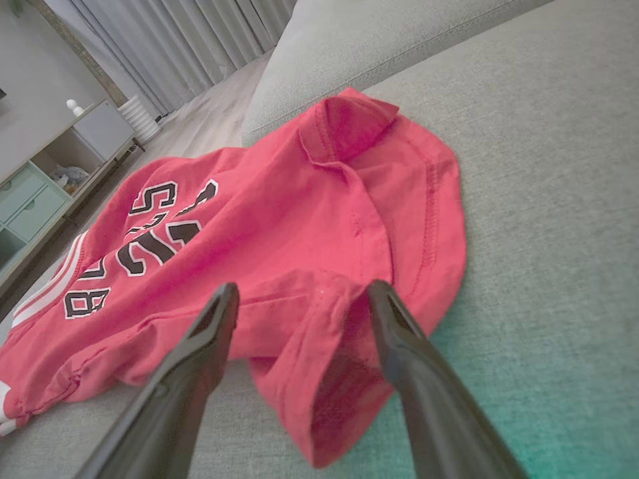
In camera coordinates, the spot at 560,60 has a depth of 20 centimeters.
In camera coordinates, the spot at 284,15 has a depth of 317 centimeters.
In camera coordinates, the spot at 474,48 has a depth of 28 centimeters.
In camera coordinates, the spot at 108,20 has a depth of 317 centimeters.
In camera coordinates, the spot at 626,232 has a depth of 11 centimeters.
In camera coordinates, the spot at 227,192 has a depth of 21 centimeters.
The range from the camera to the spot at 440,191 is 16 centimeters.
The 3D distance between the spot at 560,60 and the spot at 284,15 comes to 359 centimeters.
